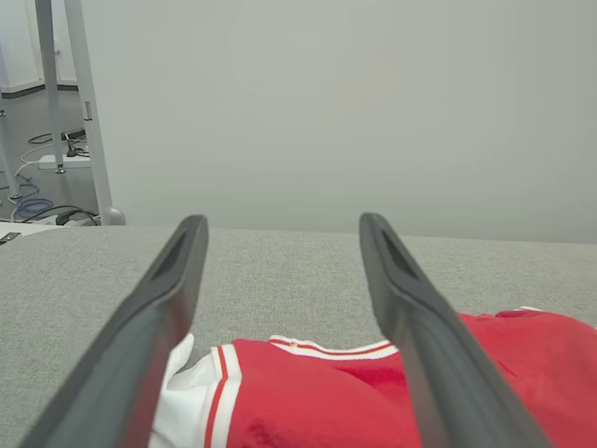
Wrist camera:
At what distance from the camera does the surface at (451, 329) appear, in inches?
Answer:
2.9
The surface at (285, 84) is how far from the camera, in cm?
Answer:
61.8
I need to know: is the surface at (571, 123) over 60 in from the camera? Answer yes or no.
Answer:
No.
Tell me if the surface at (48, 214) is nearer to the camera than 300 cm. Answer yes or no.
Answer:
Yes.
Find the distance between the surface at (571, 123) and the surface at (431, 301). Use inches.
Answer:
28.2
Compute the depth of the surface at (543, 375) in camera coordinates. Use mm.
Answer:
254
